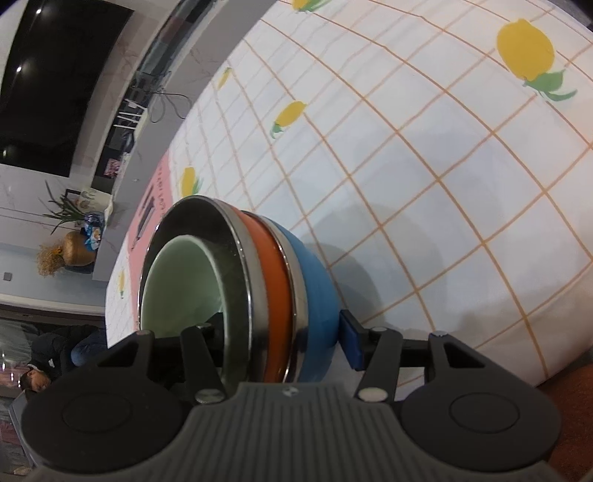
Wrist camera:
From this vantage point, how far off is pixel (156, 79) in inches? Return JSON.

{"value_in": 50}

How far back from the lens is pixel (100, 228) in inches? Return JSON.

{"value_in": 72}

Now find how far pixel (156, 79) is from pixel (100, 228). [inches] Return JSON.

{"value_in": 48}

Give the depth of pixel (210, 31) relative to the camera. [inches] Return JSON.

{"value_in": 39}

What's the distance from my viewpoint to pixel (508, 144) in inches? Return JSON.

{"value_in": 5}

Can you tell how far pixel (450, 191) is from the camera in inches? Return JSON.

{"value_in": 6}

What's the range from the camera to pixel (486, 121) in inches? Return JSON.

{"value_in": 5}

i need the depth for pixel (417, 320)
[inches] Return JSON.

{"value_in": 6}

